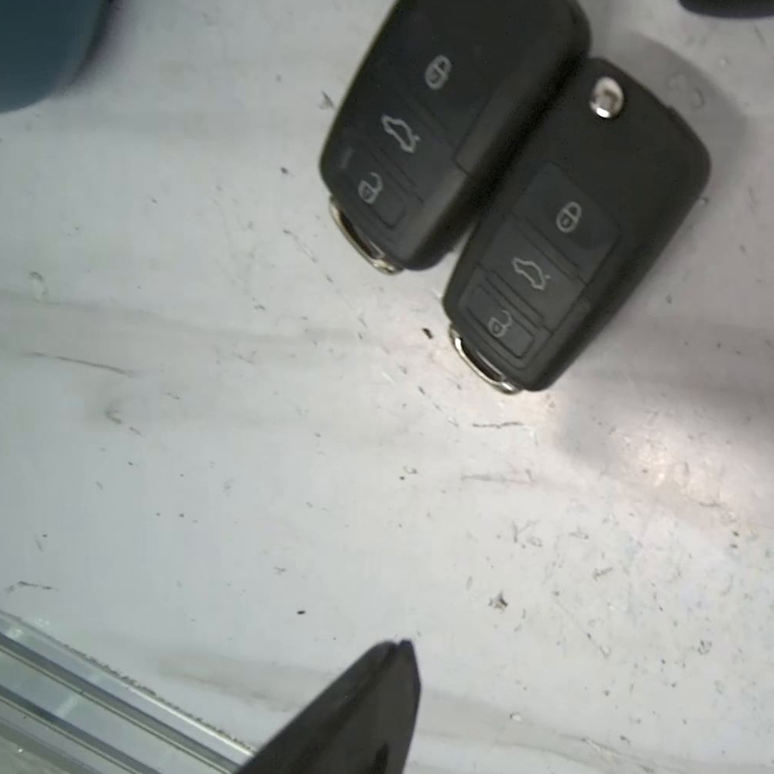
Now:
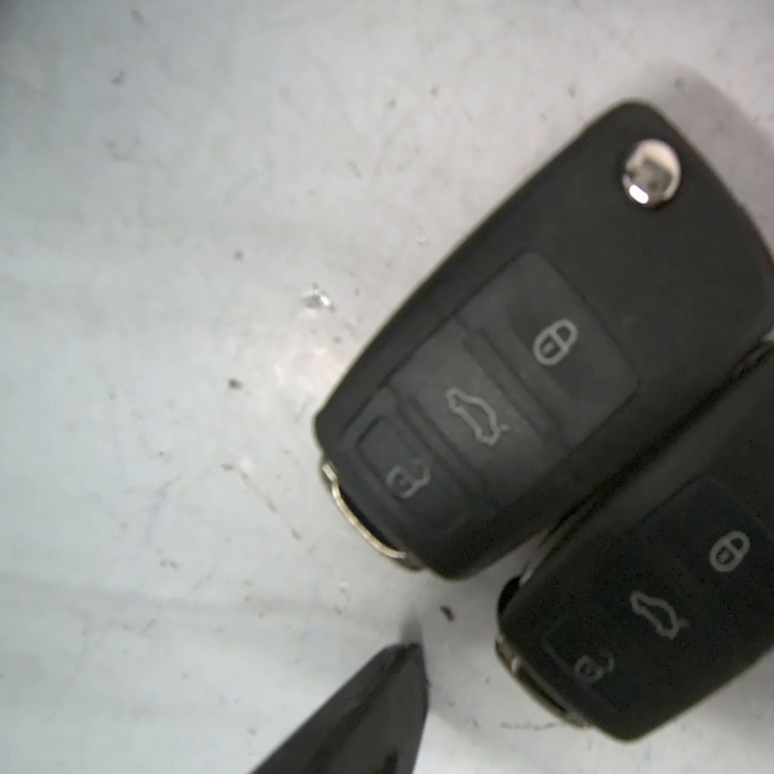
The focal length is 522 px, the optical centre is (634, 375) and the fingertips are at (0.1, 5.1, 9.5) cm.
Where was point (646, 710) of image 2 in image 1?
[536, 356]
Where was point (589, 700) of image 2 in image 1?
[500, 355]
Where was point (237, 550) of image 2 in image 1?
[297, 293]
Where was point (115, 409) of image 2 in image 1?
[221, 197]
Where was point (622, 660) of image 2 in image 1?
[514, 314]
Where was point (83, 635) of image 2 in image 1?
[217, 364]
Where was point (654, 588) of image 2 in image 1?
[524, 253]
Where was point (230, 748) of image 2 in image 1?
[307, 447]
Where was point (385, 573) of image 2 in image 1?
[384, 303]
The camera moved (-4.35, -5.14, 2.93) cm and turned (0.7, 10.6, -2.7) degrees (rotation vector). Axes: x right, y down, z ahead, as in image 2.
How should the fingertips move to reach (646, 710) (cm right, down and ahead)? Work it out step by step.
In image 1: (536, 356)
Lens distortion: small
With the camera's turn undone = (536, 356) rotated by (-0.7, -10.6, 2.7) degrees = (432, 354)
Disparity in y = 354 - 710 = -356 px
Pixels from centre = 354 - 375 = -21 px
Depth = (focal length × move down - pixels from centre × move ahead) / disparity = (522 × (-5.14) - (-21) × 2.93) / (-356) = (-2683.08 - (-61.53)) / (-356) = -2621.55 / (-356) = 7.4 cm
Right of the camera ≈ 0.2 cm
Down from the camera ≈ 4.4 cm
From the fingertips = (right, down, depth) - fingertips = (0.2, 4.4, 7.4) - (0.1, 5.1, 9.5) = (0.1, -0.7, -2.1) cm
Between the fingers? maybe
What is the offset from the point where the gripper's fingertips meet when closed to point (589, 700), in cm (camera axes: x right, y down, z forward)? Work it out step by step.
In image 1: (500, 355)
Lens distortion: small
With the camera's turn undone = (500, 355) rotated by (-0.7, -10.6, 2.7) degrees = (392, 351)
Disparity in y = 351 - 700 = -349 px
Pixels from centre = 351 - 375 = -24 px
Depth = (focal length × move down - pixels from centre × move ahead) / disparity = (522 × (-5.14) - (-24) × 2.93) / (-349) = (-2683.08 - (-70.32)) / (-349) = -2612.76 / (-349) = 7.5 cm
Right of the camera ≈ -0.6 cm
Down from the camera ≈ 4.3 cm
From the fingertips = (right, down, depth) - fingertips = (-0.6, 4.3, 7.5) - (0.1, 5.1, 9.5) = (-0.7, -0.8, -2.0) cm
Between the fingers? maybe
